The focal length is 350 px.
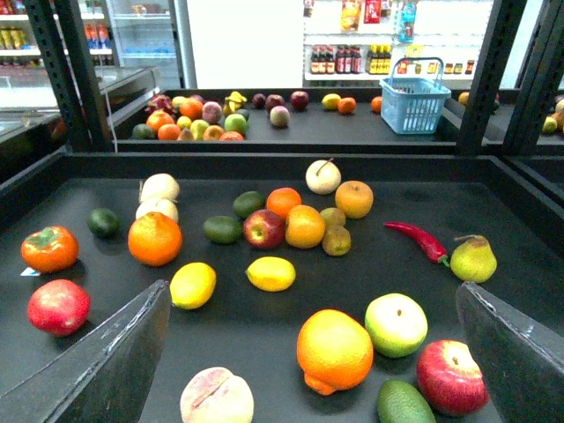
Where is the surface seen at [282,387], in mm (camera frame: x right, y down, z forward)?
(1, 238, 484)

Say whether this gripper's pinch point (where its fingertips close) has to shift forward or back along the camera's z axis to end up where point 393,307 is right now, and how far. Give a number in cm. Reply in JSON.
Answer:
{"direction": "forward", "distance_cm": 40.8}

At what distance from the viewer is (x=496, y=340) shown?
3.27 inches

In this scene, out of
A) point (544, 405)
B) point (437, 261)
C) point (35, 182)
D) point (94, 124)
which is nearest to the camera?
point (544, 405)

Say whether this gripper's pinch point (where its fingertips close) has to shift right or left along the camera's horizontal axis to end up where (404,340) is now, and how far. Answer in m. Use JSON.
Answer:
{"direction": "right", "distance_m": 0.159}

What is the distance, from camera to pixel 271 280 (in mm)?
622

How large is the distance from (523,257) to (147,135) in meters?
1.25

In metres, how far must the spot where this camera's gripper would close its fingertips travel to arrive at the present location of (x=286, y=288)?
0.56

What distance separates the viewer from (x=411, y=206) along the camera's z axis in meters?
0.89

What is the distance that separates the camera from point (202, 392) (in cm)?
38.1

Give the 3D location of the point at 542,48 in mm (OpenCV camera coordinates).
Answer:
(678, -434, 905)

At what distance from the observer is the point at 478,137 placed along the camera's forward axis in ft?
3.50

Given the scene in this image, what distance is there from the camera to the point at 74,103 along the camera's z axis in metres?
1.08

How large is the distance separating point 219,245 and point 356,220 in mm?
327

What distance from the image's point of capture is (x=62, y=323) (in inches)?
19.76

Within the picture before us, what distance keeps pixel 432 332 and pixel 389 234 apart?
10.99 inches

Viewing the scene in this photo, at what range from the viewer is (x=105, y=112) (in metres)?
1.21

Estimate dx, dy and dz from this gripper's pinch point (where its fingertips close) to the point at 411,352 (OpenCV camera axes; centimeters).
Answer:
(17.2, 16.7, 38.6)

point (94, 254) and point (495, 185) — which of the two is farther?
point (495, 185)

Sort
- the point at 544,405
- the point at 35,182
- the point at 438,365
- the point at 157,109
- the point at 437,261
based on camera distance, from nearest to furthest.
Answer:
the point at 544,405 → the point at 438,365 → the point at 437,261 → the point at 35,182 → the point at 157,109

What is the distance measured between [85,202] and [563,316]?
1052 millimetres

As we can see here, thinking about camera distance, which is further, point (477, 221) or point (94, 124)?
point (94, 124)

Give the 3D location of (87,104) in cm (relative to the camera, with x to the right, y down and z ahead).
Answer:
(-62.5, -35.9, 112.0)

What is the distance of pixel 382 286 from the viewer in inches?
25.98

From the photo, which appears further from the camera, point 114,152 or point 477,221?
point 114,152

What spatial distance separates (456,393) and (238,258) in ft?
1.47
